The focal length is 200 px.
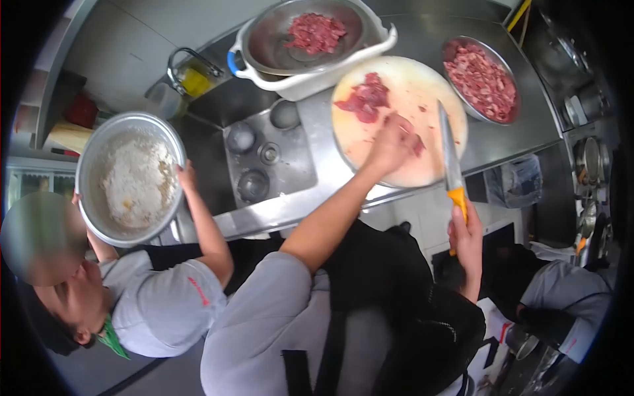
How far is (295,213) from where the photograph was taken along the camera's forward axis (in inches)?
23.90

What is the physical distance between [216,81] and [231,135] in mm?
388

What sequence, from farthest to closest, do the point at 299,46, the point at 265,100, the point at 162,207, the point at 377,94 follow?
the point at 265,100 → the point at 162,207 → the point at 299,46 → the point at 377,94

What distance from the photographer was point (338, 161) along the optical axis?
1.942 ft

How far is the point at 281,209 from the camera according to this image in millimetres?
609

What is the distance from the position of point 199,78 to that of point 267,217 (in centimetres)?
62.2

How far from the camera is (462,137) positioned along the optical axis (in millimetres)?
409

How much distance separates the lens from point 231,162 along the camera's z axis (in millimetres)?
1040

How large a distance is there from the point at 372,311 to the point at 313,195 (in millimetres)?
420

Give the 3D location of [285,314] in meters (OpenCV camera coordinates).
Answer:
(-0.034, 0.128, 0.192)

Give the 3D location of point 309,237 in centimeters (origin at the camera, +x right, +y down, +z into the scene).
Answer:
(-1.1, 6.9, 33.8)

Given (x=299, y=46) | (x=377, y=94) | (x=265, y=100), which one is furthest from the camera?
(x=265, y=100)

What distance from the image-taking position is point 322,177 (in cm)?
58.8

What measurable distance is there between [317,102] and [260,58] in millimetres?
226

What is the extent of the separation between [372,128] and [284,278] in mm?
392

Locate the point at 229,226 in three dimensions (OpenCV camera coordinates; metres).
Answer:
(-0.307, 0.108, 0.667)

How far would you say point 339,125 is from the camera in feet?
1.566

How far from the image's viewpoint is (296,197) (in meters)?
0.598

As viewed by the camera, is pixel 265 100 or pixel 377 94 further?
pixel 265 100

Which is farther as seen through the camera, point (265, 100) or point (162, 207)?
point (265, 100)

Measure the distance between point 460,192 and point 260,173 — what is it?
0.879 m

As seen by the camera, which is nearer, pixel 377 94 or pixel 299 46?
pixel 377 94

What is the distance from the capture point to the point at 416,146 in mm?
381
